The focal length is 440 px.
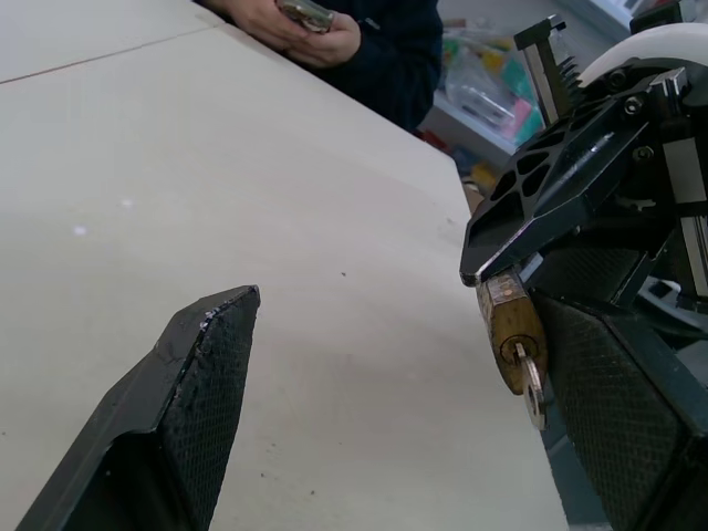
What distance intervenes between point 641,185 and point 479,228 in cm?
6.0

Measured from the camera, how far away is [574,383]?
80mm

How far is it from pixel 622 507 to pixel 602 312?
0.100 feet

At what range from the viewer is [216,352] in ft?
0.246

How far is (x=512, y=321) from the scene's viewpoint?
9.0 centimetres

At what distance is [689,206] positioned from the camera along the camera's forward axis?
0.121m

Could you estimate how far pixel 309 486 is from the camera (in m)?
0.166

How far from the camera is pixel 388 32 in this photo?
780 millimetres

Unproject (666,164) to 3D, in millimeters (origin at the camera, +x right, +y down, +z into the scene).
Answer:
(87, -29, 119)

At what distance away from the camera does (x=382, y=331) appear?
0.264 metres

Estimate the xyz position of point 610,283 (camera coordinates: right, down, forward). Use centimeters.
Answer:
(7.7, 0.5, 12.9)

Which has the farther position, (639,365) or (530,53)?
(530,53)

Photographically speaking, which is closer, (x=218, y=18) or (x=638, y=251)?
(x=638, y=251)

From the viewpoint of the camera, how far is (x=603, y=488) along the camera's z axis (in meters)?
0.071

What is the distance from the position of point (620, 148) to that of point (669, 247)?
0.135 feet

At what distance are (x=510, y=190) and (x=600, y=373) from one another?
0.050 metres

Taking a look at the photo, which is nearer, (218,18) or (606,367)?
(606,367)

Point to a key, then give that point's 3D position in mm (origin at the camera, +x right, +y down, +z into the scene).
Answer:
(533, 382), at (36, 23, 87)
